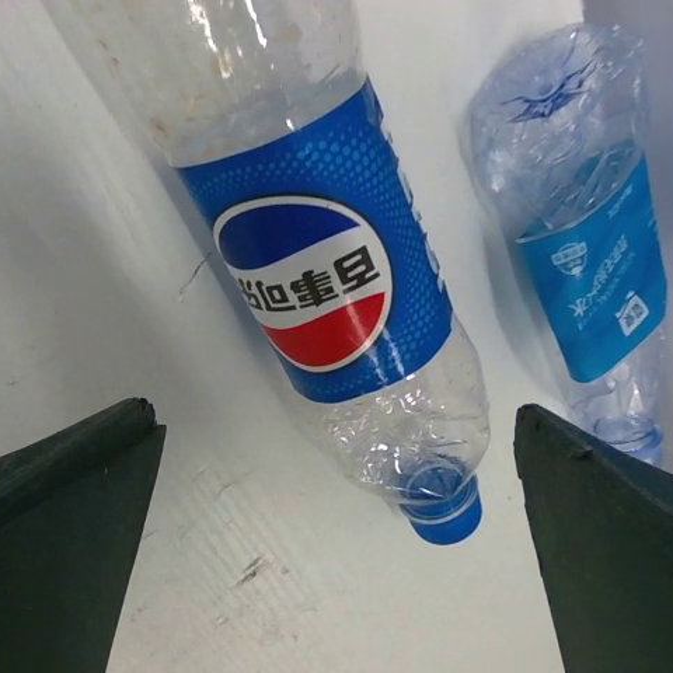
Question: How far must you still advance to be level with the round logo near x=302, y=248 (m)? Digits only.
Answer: 0.031

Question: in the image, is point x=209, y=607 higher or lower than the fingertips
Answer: lower

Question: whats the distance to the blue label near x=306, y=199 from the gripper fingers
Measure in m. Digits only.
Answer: 0.052

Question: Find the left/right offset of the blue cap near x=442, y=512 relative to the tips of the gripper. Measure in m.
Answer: right 0.037

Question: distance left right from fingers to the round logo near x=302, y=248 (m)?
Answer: left 0.008

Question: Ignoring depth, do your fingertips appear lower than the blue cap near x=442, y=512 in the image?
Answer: no

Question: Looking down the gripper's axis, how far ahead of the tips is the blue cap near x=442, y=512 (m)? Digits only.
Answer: 0.012

